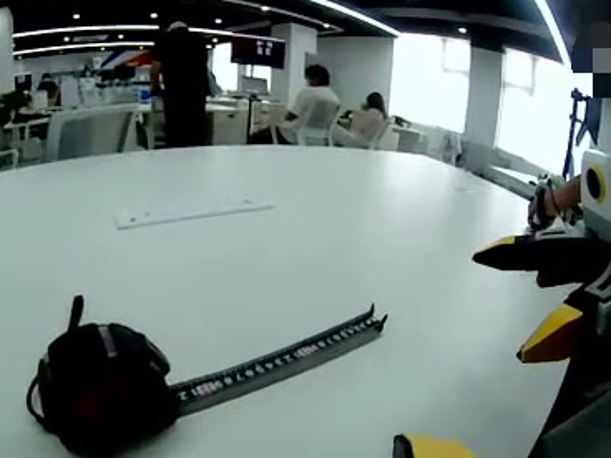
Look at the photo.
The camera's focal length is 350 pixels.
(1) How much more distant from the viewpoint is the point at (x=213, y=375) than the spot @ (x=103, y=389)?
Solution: The point at (x=213, y=375) sits deeper in the scene than the spot @ (x=103, y=389), by 0.10 m.
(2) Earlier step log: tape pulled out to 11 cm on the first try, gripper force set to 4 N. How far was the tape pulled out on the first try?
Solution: 11 cm
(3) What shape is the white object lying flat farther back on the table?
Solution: It is a long, thin, straight strip.
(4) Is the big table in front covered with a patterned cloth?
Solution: No, its surface is plain and white.
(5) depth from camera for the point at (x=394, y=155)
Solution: Measured from the camera, the point at (x=394, y=155) is 1.65 m away.
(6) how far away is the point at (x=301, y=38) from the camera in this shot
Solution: The point at (x=301, y=38) is at a depth of 5.86 m.
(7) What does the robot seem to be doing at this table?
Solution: Handling a tape measure
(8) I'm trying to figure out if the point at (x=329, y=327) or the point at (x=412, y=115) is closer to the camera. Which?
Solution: Weighing the point at (x=329, y=327) against the point at (x=412, y=115) for camera distance, the nearer is the point at (x=329, y=327).
